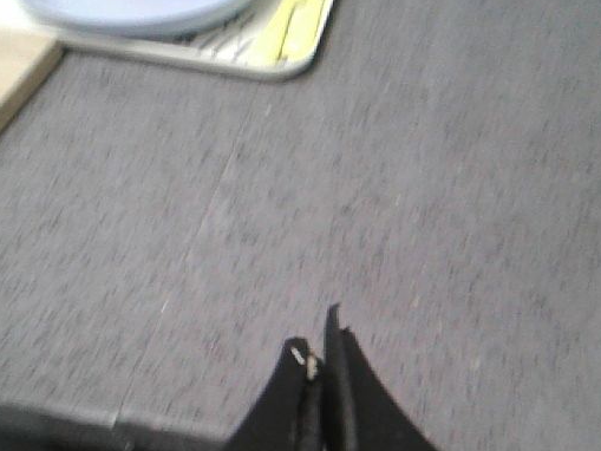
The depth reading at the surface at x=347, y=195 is thirty-six centimetres.
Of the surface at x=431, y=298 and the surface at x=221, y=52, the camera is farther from the surface at x=221, y=52.
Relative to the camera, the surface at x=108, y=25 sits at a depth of forty-three centimetres.
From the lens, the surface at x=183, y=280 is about thirty-two centimetres away.
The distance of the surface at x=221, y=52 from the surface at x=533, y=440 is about thirty-four centimetres.
